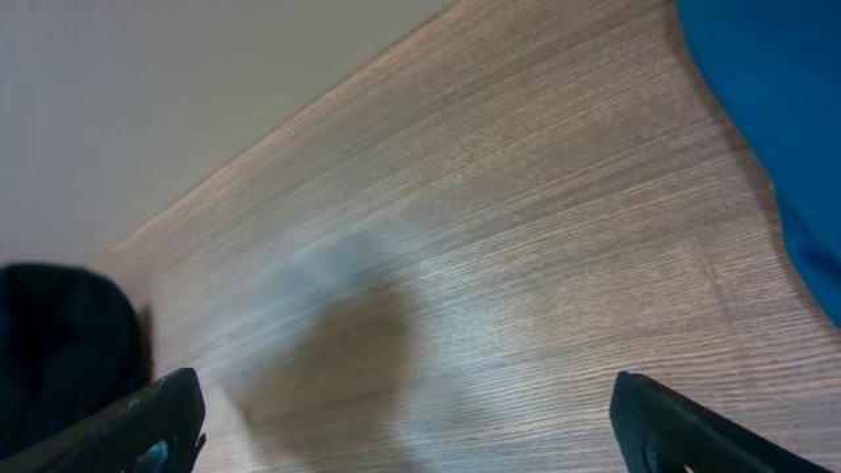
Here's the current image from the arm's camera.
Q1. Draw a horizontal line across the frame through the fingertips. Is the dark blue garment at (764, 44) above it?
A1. Yes.

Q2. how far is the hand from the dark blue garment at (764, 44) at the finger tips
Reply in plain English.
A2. The straight-line distance between the gripper tips and the dark blue garment at (764, 44) is 30.0 centimeters.

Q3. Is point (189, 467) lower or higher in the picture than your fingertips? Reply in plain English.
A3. In the picture, point (189, 467) appears lower than the fingertips.

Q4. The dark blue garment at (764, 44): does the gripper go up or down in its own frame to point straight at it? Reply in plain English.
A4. In gripper coordinates, the vertical direction toward the dark blue garment at (764, 44) is up.

